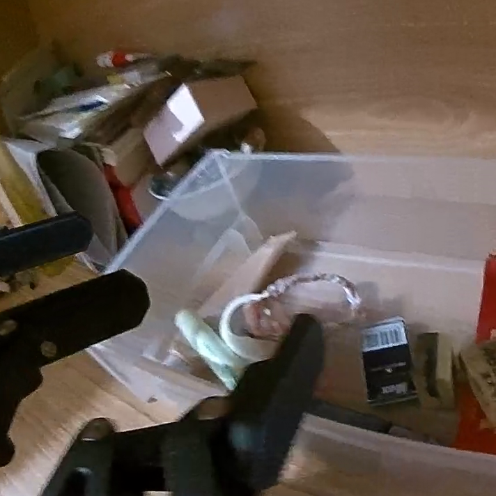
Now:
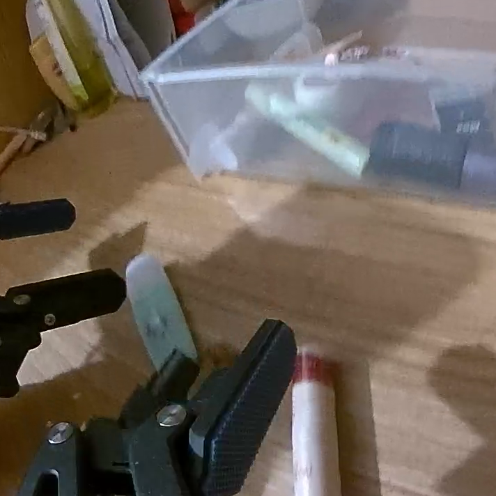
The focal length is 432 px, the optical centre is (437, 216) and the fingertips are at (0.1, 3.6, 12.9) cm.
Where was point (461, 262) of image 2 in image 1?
out of view
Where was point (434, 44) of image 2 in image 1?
[371, 246]
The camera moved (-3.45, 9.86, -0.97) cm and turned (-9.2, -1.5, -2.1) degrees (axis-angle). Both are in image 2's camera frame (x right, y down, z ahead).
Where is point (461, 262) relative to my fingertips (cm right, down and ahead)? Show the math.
In image 1: out of view, so can't triangulate
Depth ≈ 18.2 cm
Right of the camera = (x − centre x) × depth / focal length = (461 − 437) × 18.2 / 432 = 1.0 cm
Down from the camera = (y − centre y) × depth / focal length = (262 − 216) × 18.2 / 432 = 1.9 cm
Offset = (right, down, depth) − fingertips = (1.0, 1.9, 18.2) − (0.1, 3.6, 12.9) = (0.9, -1.7, 5.3) cm
Between the fingers? no
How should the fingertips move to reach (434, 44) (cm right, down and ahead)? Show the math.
In image 1: (371, 246)
Lens distortion: too large to triangulate
Depth ≈ 30.4 cm
Right of the camera ≈ -0.2 cm
Down from the camera ≈ -12.9 cm
Offset = (right, down, depth) − fingertips = (-0.2, -12.9, 30.4) − (0.1, 3.6, 12.9) = (-0.3, -16.5, 17.5) cm
Between the fingers? no
